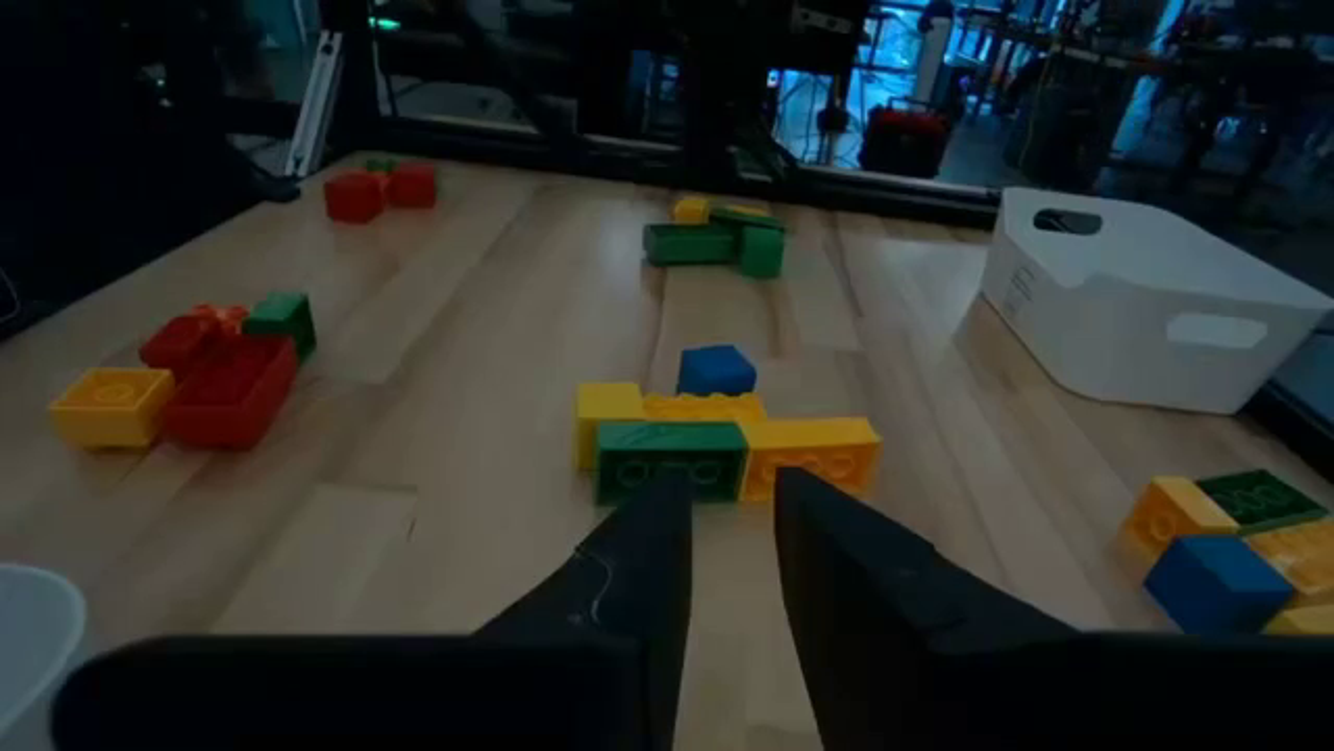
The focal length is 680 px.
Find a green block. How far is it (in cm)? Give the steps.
Pixel: (647, 449)
Edge pixels: (597, 463), (745, 463)
Size in the image = 745 - 597 = 148 px
Actual size ≈ 6.3 cm
Depth = focal length · actual size / size in the image = 680 · 6.3 / 148 = 28.9 cm
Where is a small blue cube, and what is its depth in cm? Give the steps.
Pixel: (715, 366)
Edge pixels: (680, 370), (753, 370)
Size in the image = 753 - 680 = 73 px
Actual size ≈ 3.8 cm
Depth = focal length · actual size / size in the image = 680 · 3.8 / 73 = 35.4 cm
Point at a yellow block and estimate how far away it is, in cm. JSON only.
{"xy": [830, 447], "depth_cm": 30.1}
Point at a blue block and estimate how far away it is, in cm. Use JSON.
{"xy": [1220, 591], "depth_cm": 25.7}
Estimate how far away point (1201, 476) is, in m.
0.37
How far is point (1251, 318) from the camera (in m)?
0.38
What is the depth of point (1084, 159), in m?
3.09
